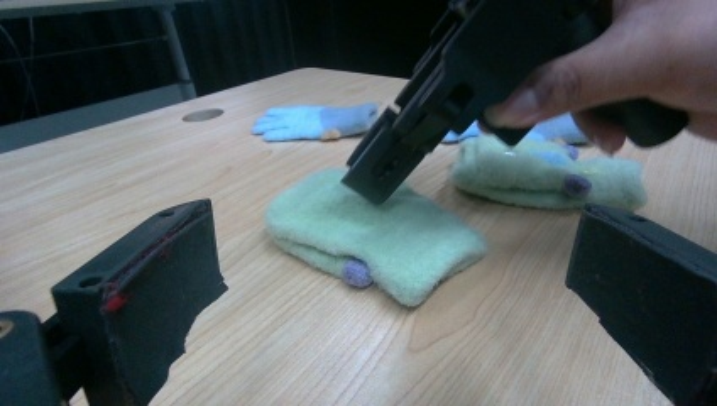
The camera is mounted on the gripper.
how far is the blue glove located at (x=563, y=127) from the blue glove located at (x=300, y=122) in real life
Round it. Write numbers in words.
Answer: Twenty-four centimetres
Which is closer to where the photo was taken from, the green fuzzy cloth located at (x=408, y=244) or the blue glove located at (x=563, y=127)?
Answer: The green fuzzy cloth
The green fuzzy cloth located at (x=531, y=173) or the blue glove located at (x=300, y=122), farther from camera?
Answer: The blue glove
